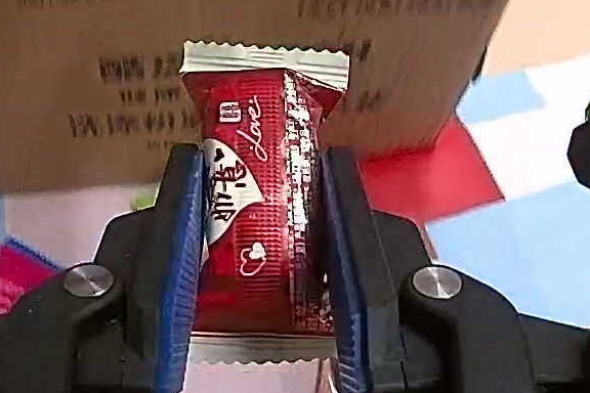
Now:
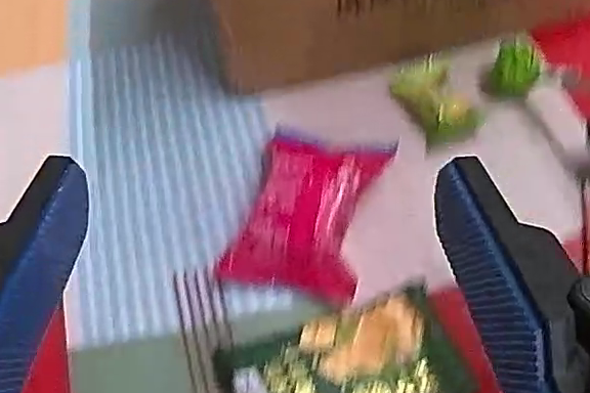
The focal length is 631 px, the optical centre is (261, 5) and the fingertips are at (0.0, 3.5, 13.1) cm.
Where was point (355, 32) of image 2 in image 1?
[94, 154]
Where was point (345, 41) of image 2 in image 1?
[84, 160]
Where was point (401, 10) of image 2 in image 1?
[145, 139]
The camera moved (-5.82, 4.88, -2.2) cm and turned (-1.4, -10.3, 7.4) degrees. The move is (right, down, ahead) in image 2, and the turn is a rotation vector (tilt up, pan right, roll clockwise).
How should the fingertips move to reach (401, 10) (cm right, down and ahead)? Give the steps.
Match in image 1: (145, 139)
Lens distortion: small
Corrected for the turn = (145, 139) rotated by (1.4, 10.3, -7.4) degrees = (276, 127)
Disparity in x = 276 - 401 = -125 px
Pixels from centre = 276 - 261 = 15 px
Depth = (focal length · move right - pixels from centre · move ahead) / disparity = (631 · (-5.82) - 15 · (-2.2)) / (-125) = (-3672.42 - (-33)) / (-125) = -3639.42 / (-125) = 29.1 cm
Right of the camera = (x - centre x) · depth / focal length = (401 - 261) · 29.1 / 631 = 6.5 cm
Down from the camera = (y - centre y) · depth / focal length = (10 - 5) · 29.1 / 631 = 0.2 cm
Offset = (right, down, depth) - fingertips = (6.5, 0.2, 29.1) - (0.0, 3.5, 13.1) = (6.5, -3.3, 16.0) cm
Between the fingers? no
